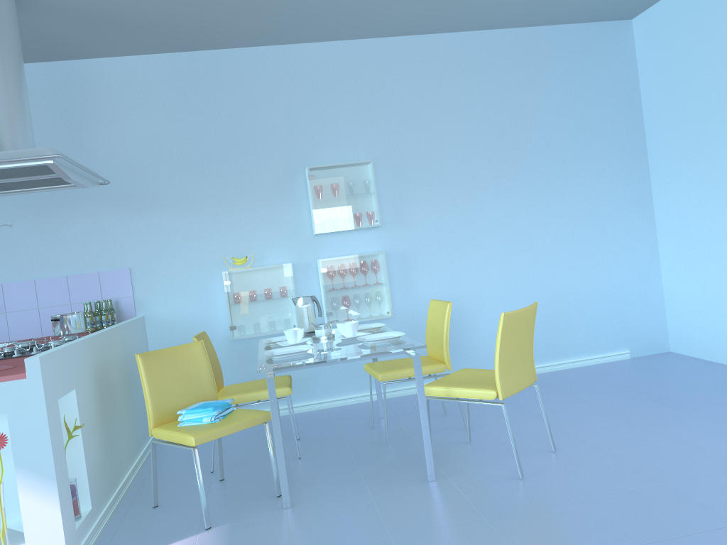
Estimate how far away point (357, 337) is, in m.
3.25
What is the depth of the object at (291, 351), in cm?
297.8
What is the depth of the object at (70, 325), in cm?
327.5
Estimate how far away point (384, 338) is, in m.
3.05
